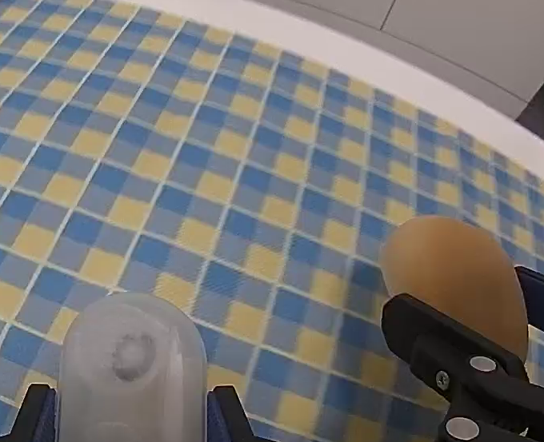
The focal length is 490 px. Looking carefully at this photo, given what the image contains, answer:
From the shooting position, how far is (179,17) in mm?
275

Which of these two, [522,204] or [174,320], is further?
[522,204]

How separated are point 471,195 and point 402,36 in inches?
36.26

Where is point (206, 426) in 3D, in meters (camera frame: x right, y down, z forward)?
(-0.015, 0.053, 0.118)

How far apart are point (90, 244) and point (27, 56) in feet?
0.401

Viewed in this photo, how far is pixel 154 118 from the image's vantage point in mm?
225

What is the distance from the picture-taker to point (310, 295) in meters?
0.199

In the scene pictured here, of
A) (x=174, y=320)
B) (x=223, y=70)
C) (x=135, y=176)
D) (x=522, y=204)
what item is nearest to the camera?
(x=174, y=320)

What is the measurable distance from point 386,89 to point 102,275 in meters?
0.205

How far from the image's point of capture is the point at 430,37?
105.5 centimetres

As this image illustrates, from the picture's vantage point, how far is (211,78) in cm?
25.1

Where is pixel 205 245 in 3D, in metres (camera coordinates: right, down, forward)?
(-0.027, 0.010, 0.197)

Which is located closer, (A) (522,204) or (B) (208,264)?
(B) (208,264)

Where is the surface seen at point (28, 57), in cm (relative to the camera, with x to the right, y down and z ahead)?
(-12.2, -9.1, 22.7)

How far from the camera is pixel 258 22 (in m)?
0.293

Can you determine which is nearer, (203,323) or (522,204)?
(203,323)

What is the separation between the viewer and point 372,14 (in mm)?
1034

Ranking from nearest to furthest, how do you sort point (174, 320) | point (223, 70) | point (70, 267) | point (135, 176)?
point (174, 320) → point (70, 267) → point (135, 176) → point (223, 70)

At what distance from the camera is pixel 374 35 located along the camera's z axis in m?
1.079

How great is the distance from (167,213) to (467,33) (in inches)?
41.94

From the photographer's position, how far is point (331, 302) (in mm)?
201

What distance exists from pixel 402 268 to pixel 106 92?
0.519 feet

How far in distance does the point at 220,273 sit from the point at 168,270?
0.021m
